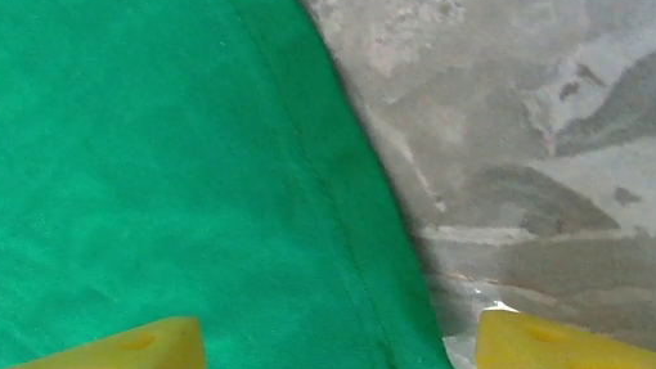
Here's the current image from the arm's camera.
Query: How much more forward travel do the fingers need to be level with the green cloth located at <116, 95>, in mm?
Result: 57
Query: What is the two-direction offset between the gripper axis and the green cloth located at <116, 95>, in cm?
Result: 5.9 to the left, 2.7 up
